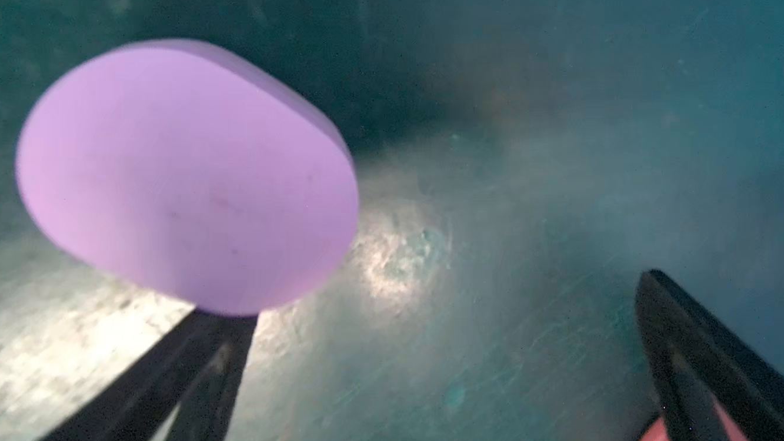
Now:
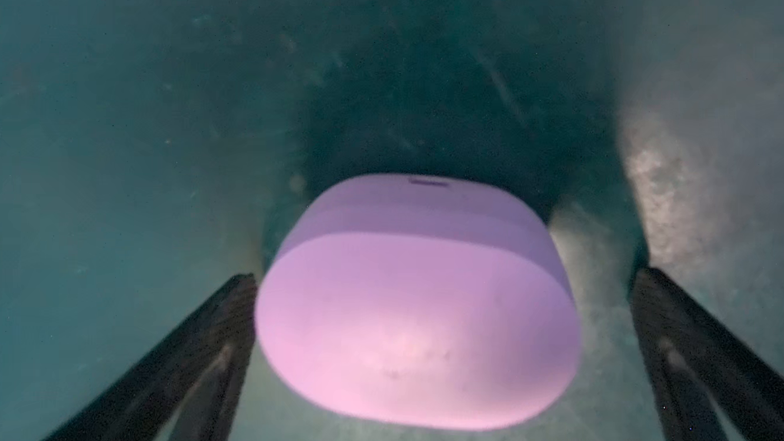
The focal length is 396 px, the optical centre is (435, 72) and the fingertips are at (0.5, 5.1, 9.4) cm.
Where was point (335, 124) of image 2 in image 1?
out of view
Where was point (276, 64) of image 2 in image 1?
out of view
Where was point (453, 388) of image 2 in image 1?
[225, 247]
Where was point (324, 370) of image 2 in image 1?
[88, 181]
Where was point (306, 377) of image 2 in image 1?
[57, 181]
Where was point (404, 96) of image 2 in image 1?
out of view
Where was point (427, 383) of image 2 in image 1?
[202, 233]
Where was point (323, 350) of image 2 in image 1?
[106, 158]
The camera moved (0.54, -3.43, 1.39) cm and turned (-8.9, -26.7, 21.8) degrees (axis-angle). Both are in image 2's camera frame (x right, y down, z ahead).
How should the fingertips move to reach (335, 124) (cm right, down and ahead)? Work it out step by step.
In image 1: out of view, so can't triangulate
Depth by eye: about 8.7 cm
Right of the camera = (x - centre x) * depth / focal length = (335 - 435) * 8.7 / 396 = -2.2 cm
Down from the camera = (y - centre y) * depth / focal length = (124 - 72) * 8.7 / 396 = 1.1 cm
From the fingertips = (right, down, depth) - fingertips = (-2.2, 1.1, 8.7) - (0.5, 5.1, 9.4) = (-2.7, -4.0, -0.7) cm
Between the fingers? no
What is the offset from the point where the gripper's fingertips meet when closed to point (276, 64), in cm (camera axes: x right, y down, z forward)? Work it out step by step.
In image 1: out of view, so can't triangulate
Depth by eye: about 8.4 cm
Right of the camera = (x - centre x) * depth / focal length = (276 - 435) * 8.4 / 396 = -3.4 cm
Down from the camera = (y - centre y) * depth / focal length = (64 - 72) * 8.4 / 396 = -0.2 cm
From the fingertips = (right, down, depth) - fingertips = (-3.4, -0.2, 8.4) - (0.5, 5.1, 9.4) = (-3.9, -5.3, -1.0) cm
Between the fingers? no
